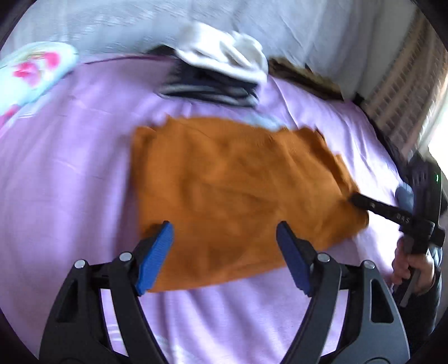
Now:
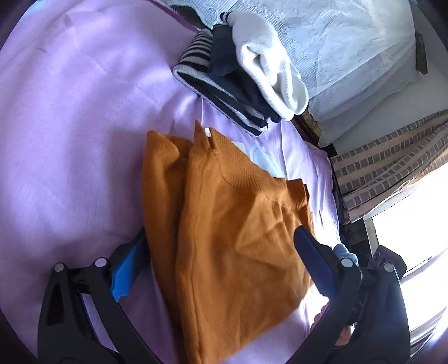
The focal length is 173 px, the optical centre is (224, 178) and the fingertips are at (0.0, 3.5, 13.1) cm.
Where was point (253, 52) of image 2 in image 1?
[190, 51]
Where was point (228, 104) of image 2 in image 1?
[212, 94]
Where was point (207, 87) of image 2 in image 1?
[188, 92]
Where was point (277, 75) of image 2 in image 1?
[223, 53]
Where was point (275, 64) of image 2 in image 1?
[215, 48]
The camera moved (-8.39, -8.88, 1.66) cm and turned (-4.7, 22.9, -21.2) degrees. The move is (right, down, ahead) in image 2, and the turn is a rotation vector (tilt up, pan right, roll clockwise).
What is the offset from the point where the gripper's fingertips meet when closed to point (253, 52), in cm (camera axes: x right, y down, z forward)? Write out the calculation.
Match in image 1: (190, 51)
Lens distortion: large, but it mostly cancels out here
Without the rotation = (190, 51) rotated by (4.7, -22.9, 21.2) degrees = (170, -8)
Shift in x = 170 - 253 = -83 px
Pixels from centre = 170 - 224 = -54 px
Depth = (focal length * move right - pixels from centre * move ahead) / shift = (173 * (-8.39) - (-54) * 1.66) / (-83) = (-1451.47 - (-89.64)) / (-83) = -1361.83 / (-83) = 16.4 cm
Right of the camera ≈ 3.6 cm
Down from the camera ≈ -15.0 cm
From the fingertips = (right, down, depth) - fingertips = (3.6, -15.0, 16.4) - (0.0, 3.5, 13.1) = (3.6, -18.5, 3.3) cm
Between the fingers? no
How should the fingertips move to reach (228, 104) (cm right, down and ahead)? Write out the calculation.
Match in image 1: (212, 94)
Lens distortion: small
Without the rotation = (212, 94) rotated by (4.7, -22.9, 21.2) degrees = (176, 56)
Shift in x = 176 - 228 = -52 px
Pixels from centre = 176 - 224 = -48 px
Depth = (focal length * move right - pixels from centre * move ahead) / shift = (173 * (-8.39) - (-48) * 1.66) / (-52) = (-1451.47 - (-79.68)) / (-52) = -1371.79 / (-52) = 26.4 cm
Right of the camera ≈ 0.8 cm
Down from the camera ≈ -12.1 cm
From the fingertips = (right, down, depth) - fingertips = (0.8, -12.1, 26.4) - (0.0, 3.5, 13.1) = (0.8, -15.6, 13.3) cm
Between the fingers? no
